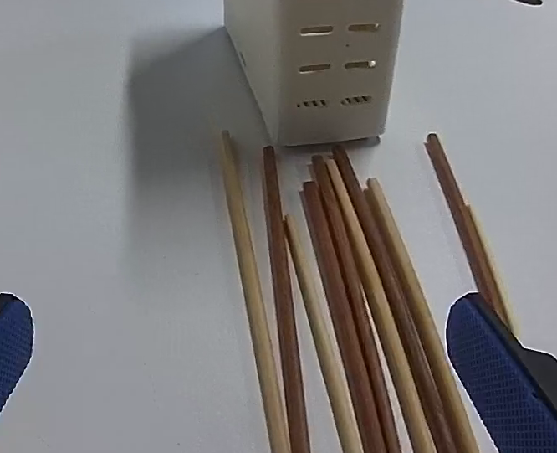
Q: Say the depth of the surface at (474, 226).
A: 0.250 m
Q: Has the surface at (13, 90) got more than 0.7 m of space between it and the camera?
A: no
Q: the depth at the surface at (266, 79)?
A: 0.282 m
Q: Check the photo: how much farther is the surface at (293, 146) than the surface at (337, 332)?
A: 0.081 m
